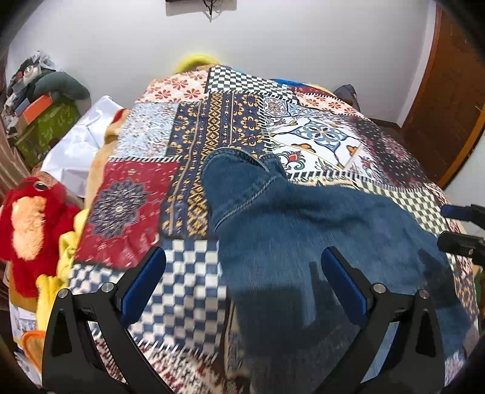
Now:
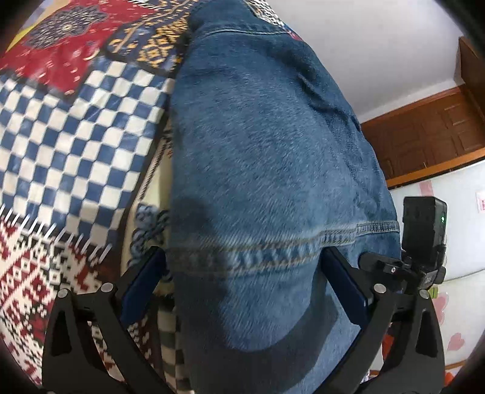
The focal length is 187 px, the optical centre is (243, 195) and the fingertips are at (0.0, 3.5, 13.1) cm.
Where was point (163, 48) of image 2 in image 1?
[201, 217]
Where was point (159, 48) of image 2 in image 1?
[198, 218]
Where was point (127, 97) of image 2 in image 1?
[197, 262]
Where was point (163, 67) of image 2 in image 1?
[210, 232]
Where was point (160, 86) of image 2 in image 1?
[215, 248]
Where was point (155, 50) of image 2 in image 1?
[197, 221]
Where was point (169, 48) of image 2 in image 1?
[206, 215]
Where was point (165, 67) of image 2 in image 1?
[211, 232]
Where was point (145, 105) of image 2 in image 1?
[212, 264]
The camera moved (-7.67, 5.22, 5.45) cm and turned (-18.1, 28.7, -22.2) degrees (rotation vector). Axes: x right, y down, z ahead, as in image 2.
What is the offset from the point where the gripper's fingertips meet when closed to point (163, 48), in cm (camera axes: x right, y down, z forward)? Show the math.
Match in image 1: (201, 217)
Lens distortion: too large to triangulate
Depth: about 11.6 cm
Right of the camera: about -7.1 cm
Down from the camera: about -13.0 cm
Offset = (right, down, depth) - fingertips = (-7.1, -13.0, 11.6) - (0.0, 3.5, 13.1) = (-7.1, -16.5, -1.5) cm
Would closing now pinch that exact spot? no
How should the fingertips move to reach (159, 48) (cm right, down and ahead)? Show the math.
Match in image 1: (198, 218)
Lens distortion: too large to triangulate
Depth: about 11.4 cm
Right of the camera: about -7.4 cm
Down from the camera: about -13.0 cm
Offset = (right, down, depth) - fingertips = (-7.4, -13.0, 11.4) - (0.0, 3.5, 13.1) = (-7.4, -16.5, -1.7) cm
Would closing now pinch that exact spot? no
